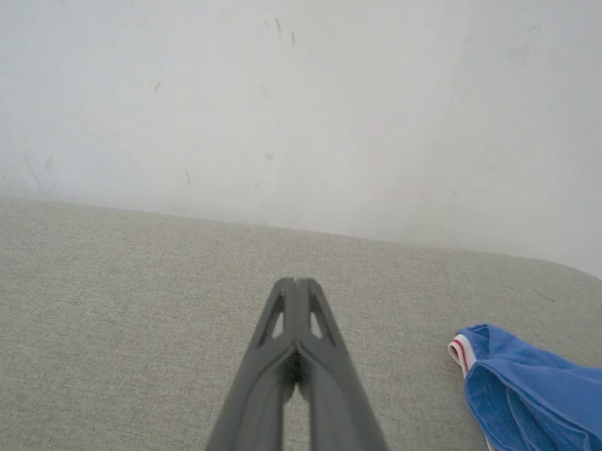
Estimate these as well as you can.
1. Need the closer of point 224,181 and point 544,368 to the camera.
point 544,368
2. farther from camera: point 540,272 than point 317,137? Reply YES or NO.
NO
3. how far point 544,368 from point 380,65
38.1 centimetres
4. If you stretched a string from point 540,272 straight to point 224,181, how long would it be?
43.7 centimetres
5. In terms of distance to the camera, which is greater: point 380,65 or point 546,241?
point 546,241
